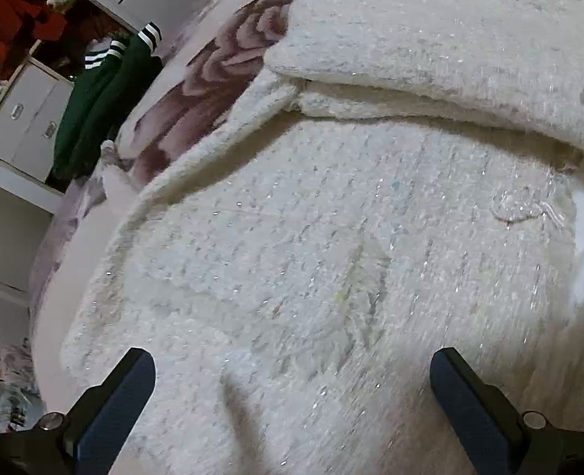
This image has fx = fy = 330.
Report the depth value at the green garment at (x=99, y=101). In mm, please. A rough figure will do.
Roughly 526 millimeters.
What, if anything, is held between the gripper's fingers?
Nothing appears to be held between the fingers, which are apart over a pale cloth.
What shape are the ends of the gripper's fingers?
Rounded
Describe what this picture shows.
A close view of a crumpled off-white cloth lying on a patterned fabric, with a dark green cloth item at the upper left and two black gripper fingers at the bottom.
